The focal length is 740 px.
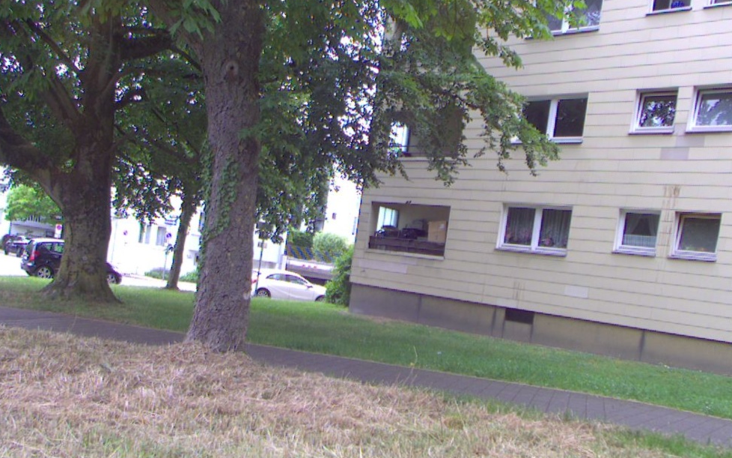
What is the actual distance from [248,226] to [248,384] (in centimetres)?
169

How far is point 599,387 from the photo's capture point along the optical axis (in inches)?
425

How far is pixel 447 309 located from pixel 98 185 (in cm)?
954

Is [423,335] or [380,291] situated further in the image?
[380,291]

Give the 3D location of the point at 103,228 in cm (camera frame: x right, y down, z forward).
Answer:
(-547, -1, 1524)

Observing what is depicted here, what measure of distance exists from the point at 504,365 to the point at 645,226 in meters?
8.43

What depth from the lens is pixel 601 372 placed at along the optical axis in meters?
13.5

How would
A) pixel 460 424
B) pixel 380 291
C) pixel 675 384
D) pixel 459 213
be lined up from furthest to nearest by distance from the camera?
pixel 380 291 > pixel 459 213 > pixel 675 384 > pixel 460 424

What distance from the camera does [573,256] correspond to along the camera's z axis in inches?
701

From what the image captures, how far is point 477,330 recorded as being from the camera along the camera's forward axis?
63.1 ft

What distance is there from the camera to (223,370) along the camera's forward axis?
6.89 m

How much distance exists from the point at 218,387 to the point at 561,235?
1394 cm

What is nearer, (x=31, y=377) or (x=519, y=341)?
(x=31, y=377)

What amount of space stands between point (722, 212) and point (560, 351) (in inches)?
170

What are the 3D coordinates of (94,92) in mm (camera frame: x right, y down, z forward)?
(-5651, -2714, 15446)

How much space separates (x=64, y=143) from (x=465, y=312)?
10702mm

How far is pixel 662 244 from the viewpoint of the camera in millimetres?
16478

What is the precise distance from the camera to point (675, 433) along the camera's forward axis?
711cm

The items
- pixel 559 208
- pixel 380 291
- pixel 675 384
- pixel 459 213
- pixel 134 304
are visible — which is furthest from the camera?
pixel 380 291

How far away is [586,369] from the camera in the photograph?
45.0ft

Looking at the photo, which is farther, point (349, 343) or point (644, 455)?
point (349, 343)

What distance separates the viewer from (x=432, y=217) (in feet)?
74.5

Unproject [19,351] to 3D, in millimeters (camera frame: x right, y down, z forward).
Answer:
(-3471, 1183, 7210)
